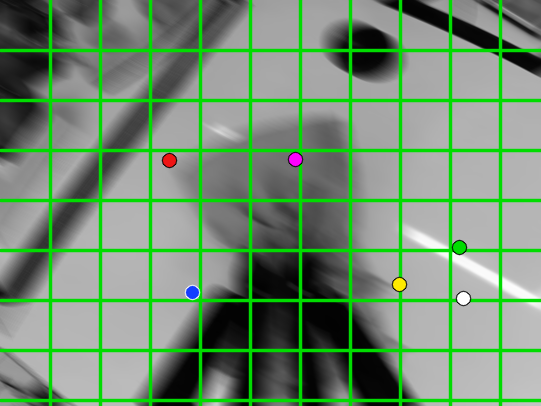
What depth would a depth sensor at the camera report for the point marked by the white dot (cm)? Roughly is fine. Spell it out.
Nineteen centimetres.
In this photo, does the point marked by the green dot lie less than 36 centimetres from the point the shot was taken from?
Yes.
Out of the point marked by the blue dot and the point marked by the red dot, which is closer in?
The point marked by the blue dot.
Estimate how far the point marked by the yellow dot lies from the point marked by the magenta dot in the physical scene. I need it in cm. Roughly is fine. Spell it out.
Sixteen centimetres.
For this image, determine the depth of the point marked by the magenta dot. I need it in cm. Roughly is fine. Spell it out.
Twenty centimetres.
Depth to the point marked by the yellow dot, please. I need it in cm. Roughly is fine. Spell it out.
Twenty centimetres.
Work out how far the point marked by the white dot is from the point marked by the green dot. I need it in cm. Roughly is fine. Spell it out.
Five centimetres.
